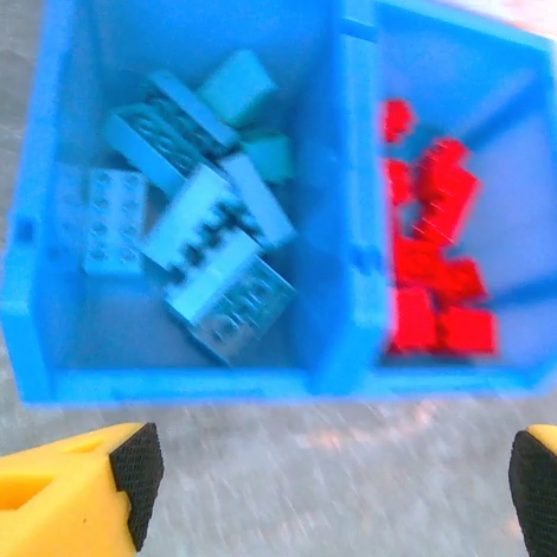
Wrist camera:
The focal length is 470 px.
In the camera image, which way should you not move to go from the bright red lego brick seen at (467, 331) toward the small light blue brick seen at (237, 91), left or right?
right

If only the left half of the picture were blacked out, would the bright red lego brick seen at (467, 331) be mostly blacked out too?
no

